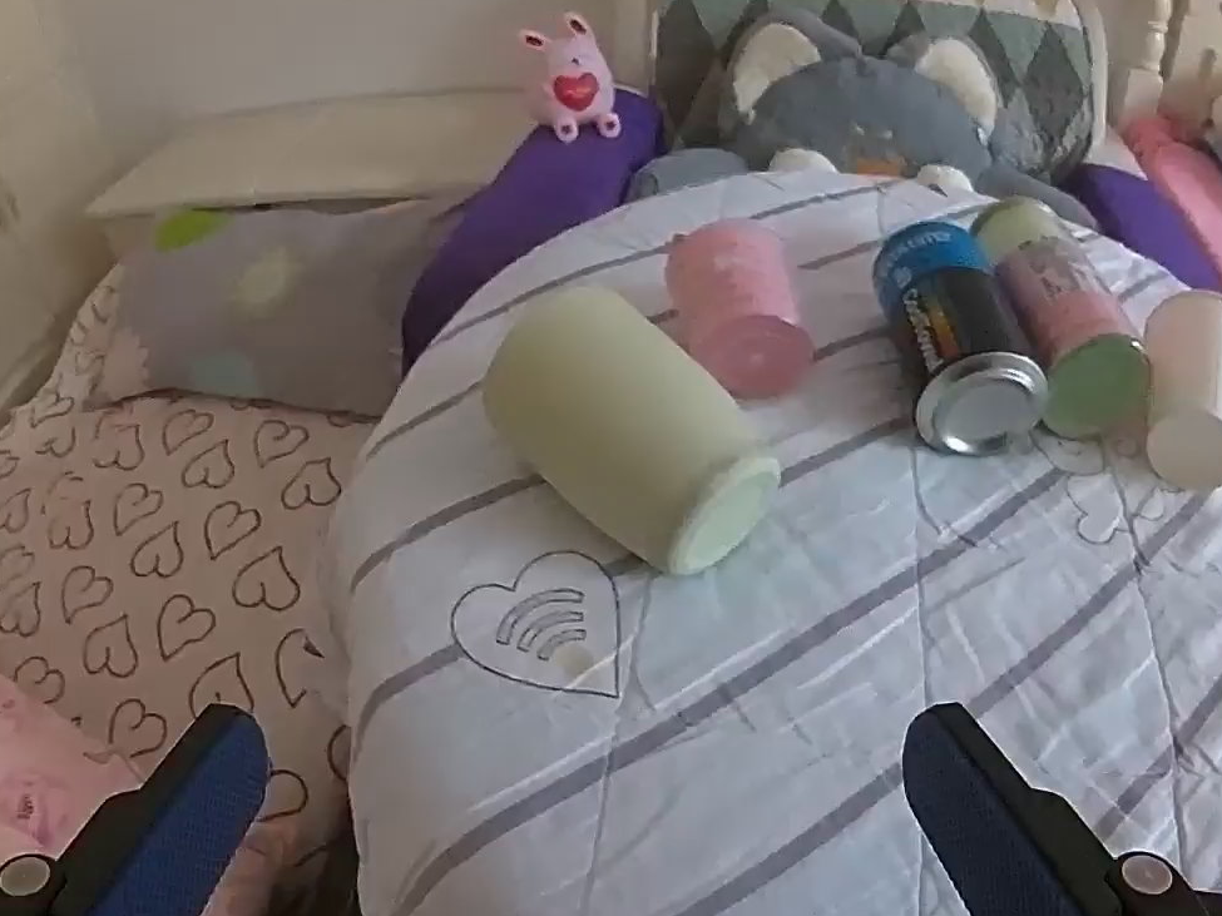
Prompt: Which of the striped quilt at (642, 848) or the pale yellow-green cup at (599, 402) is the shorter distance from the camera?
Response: That would be the striped quilt.

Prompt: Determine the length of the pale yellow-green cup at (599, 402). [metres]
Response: I'd say 0.120 m.

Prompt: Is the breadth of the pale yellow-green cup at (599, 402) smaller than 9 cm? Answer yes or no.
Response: yes

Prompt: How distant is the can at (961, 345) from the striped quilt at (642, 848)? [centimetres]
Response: It's about 23.7 cm.

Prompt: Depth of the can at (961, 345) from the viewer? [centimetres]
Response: Estimated at 29.8 cm.

